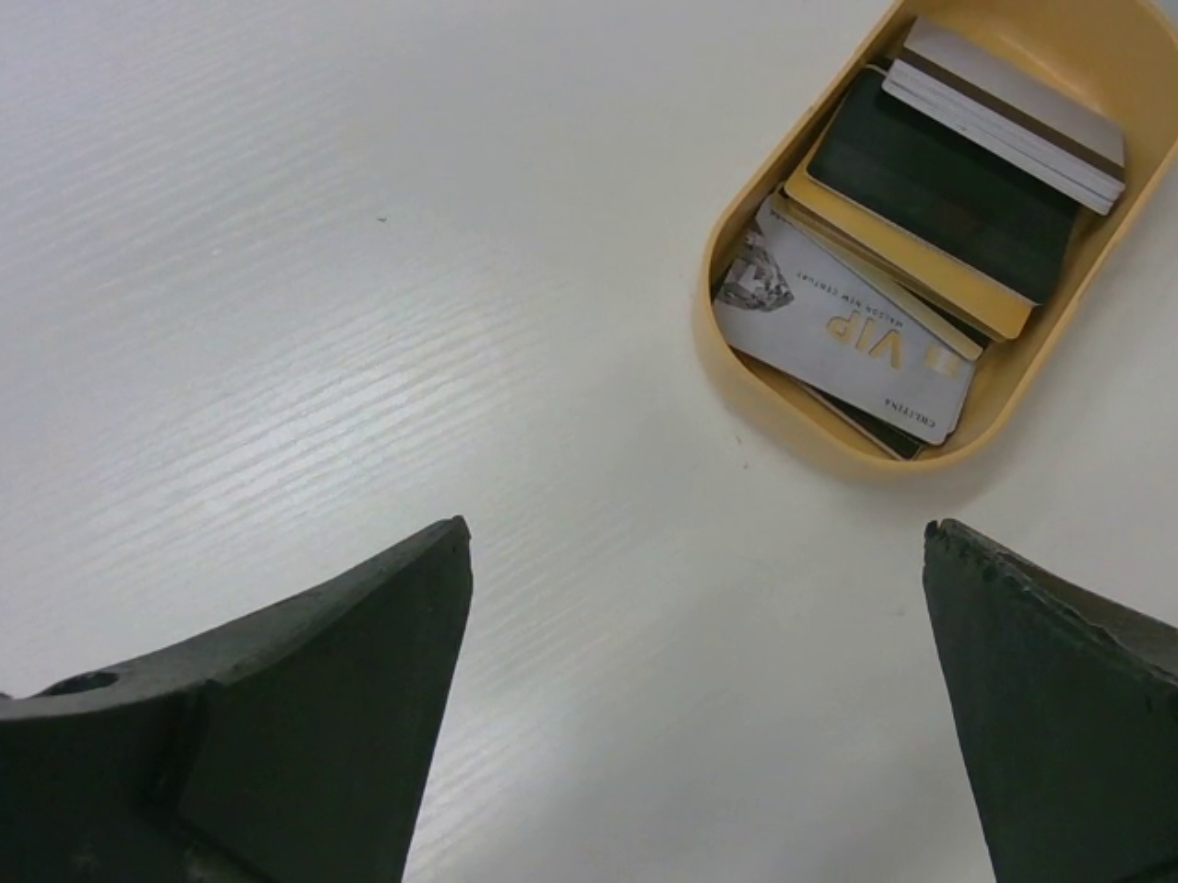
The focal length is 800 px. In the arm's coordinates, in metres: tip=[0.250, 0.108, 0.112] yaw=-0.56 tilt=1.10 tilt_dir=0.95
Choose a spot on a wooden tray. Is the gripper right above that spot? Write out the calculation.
Wooden tray: at (1099, 46)
Going straight down, the gripper lands at: (653, 564)
Offset right in the picture ≈ 0.152 m
Offset up in the picture ≈ 0.181 m
Picture right, in the arm's axes = (cos(yaw), sin(yaw)) = (cos(-0.56), sin(-0.56)) = (0.847, -0.531)
Picture up, in the arm's axes = (-sin(yaw), cos(yaw)) = (0.531, 0.847)
Move = offset right * picture right + offset up * picture up = 0.152 * (0.847, -0.531) + 0.181 * (0.531, 0.847) = (0.225, 0.073) m
Target = tip + move = (0.250, 0.108) + (0.225, 0.073) = (0.475, 0.181) m
Length of the move = sqrt(0.225^2 + 0.073^2) = 0.237 m
Lined up (within 0.02 m)? 0.237 >= 0.02, so no
